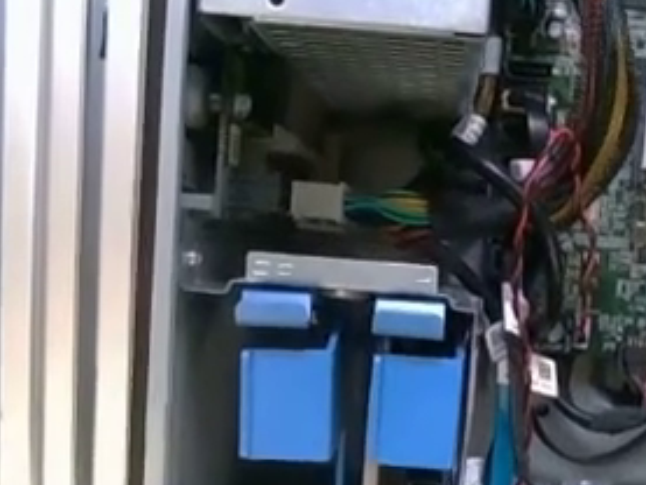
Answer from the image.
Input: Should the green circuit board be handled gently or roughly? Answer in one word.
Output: Gently
Input: Check which of the spot at pixel (413, 278) and the spot at pixel (99, 26) is farther from the camera.
Output: Of the spot at pixel (413, 278) and the spot at pixel (99, 26), the more distant from the viewpoint is the spot at pixel (99, 26).
Input: The point @ (418, 413) is how far from the camera? In cm, please.
Output: The point @ (418, 413) appears at a camera distance of 21.2 centimeters.
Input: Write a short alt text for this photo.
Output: The inside of an open computer case, with blue plastic drive holders, bundled cables and part of a green circuit board.
Input: Estimate depth: the spot at pixel (432, 311). In cm, please.
Output: The spot at pixel (432, 311) lies at roughly 20.9 centimeters from the camera.
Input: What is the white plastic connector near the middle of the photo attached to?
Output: The white connector is attached to a bundle of thin colored wires.
Input: Estimate, in the real 3D scene, the distance from the point @ (418, 413) to the spot at pixel (432, 311). In cm, please.
Output: The distance of the point @ (418, 413) from the spot at pixel (432, 311) is about 2.5 centimeters.
